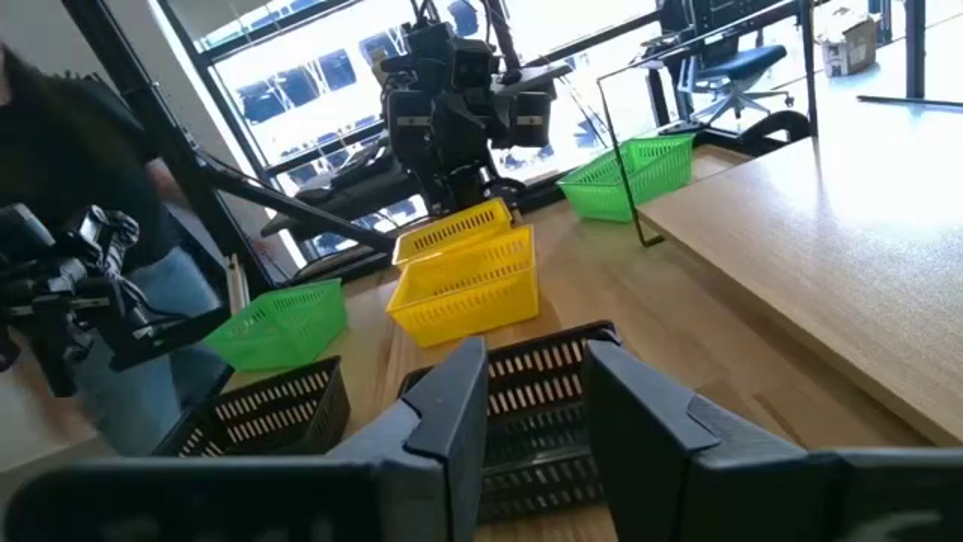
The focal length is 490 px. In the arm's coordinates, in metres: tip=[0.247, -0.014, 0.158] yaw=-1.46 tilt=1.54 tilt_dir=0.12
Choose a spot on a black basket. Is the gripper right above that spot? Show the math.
Black basket: pixel (539, 476)
Spot straight below the gripper: below the picture
Gap right in the picture: about -0.035 m
Gap up in the picture: about 0.113 m
Picture right, in the arm's axes = (cos(yaw), sin(yaw)) = (cos(-1.46), sin(-1.46)) = (0.111, -0.994)
Picture up, in the arm's axes = (-sin(yaw), cos(yaw)) = (0.994, 0.111)
Move = gap right * picture right + gap up * picture up = -0.035 * (0.111, -0.994) + 0.113 * (0.994, 0.111) = (0.108, 0.047) m
New position = tip + move = (0.247, -0.014) + (0.108, 0.047) = (0.355, 0.033) m
Distance to move = sqrt(0.108^2 + 0.047^2) = 0.118 m
Lined up (within 0.02 m)? 0.118 >= 0.02, so no
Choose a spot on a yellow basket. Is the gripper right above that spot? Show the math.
Yellow basket: pixel (467, 292)
Spot straight below the gripper: below the picture
Gap right in the picture: about -0.077 m
Gap up in the picture: about 0.320 m
Picture right, in the arm's axes = (cos(yaw), sin(yaw)) = (cos(-1.46), sin(-1.46)) = (0.111, -0.994)
Picture up, in the arm's axes = (-sin(yaw), cos(yaw)) = (0.994, 0.111)
Move = gap right * picture right + gap up * picture up = -0.077 * (0.111, -0.994) + 0.320 * (0.994, 0.111) = (0.310, 0.112) m
New position = tip + move = (0.247, -0.014) + (0.310, 0.112) = (0.557, 0.098) m
Distance to move = sqrt(0.310^2 + 0.112^2) = 0.330 m
Lined up (within 0.02 m)? 0.330 >= 0.02, so no
